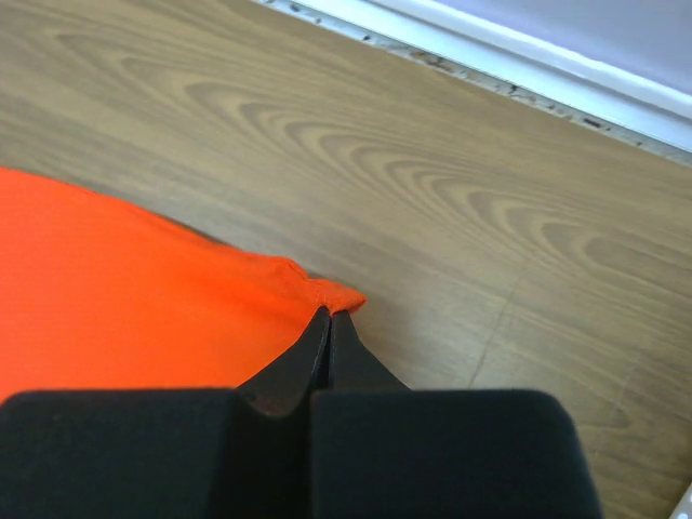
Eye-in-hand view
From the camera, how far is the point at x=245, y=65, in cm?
24.8 cm.

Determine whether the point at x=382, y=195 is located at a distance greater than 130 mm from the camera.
Yes.

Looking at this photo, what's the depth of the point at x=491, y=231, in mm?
226 mm.

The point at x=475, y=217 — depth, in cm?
22.7 cm.

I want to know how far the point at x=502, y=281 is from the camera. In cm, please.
22.2 cm.

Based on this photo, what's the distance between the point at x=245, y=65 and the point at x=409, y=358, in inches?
7.5 in.

